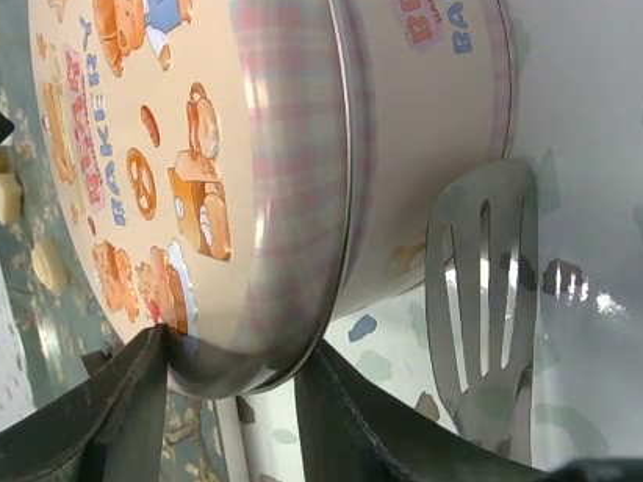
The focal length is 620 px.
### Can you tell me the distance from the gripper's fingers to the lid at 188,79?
7 cm

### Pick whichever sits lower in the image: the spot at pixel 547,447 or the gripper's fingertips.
the spot at pixel 547,447

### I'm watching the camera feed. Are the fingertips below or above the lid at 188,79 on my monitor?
below

